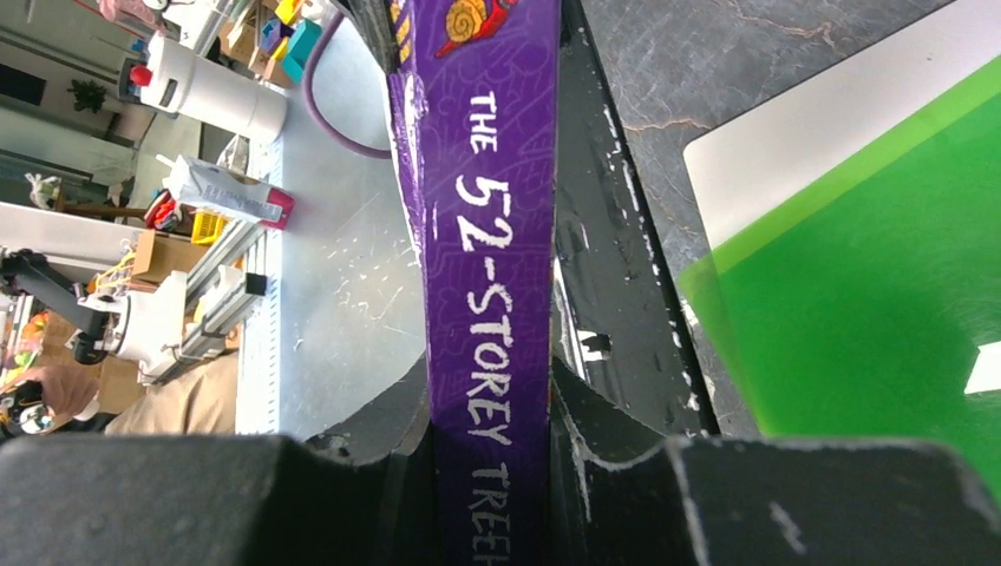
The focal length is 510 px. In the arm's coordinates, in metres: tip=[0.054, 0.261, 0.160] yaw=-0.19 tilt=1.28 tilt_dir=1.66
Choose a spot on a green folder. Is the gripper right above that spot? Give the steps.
Green folder: pixel (845, 295)
Where the gripper would land: (702, 380)
Error right in the picture ~ 0.069 m
Error up in the picture ~ 0.029 m
Picture right, in the arm's axes = (cos(yaw), sin(yaw)) = (cos(-0.19), sin(-0.19)) = (0.982, -0.189)
Picture up, in the arm's axes = (-sin(yaw), cos(yaw)) = (0.189, 0.982)
Move = error right * picture right + error up * picture up = 0.069 * (0.982, -0.189) + 0.029 * (0.189, 0.982) = (0.073, 0.015) m
Target = tip + move = (0.054, 0.261) + (0.073, 0.015) = (0.127, 0.276) m
Length of the move = sqrt(0.073**2 + 0.015**2) = 0.075 m
Lined up (within 0.02 m)? 0.075 >= 0.02, so no
